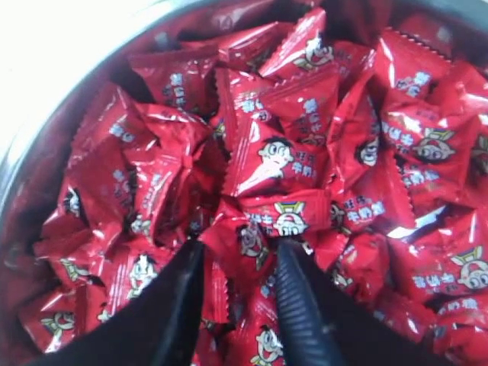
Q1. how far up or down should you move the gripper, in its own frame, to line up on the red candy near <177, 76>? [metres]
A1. up 0.054 metres

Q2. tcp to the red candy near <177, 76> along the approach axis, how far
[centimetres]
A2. approximately 4.4 centimetres

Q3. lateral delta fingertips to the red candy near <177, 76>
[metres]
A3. left 0.024 metres

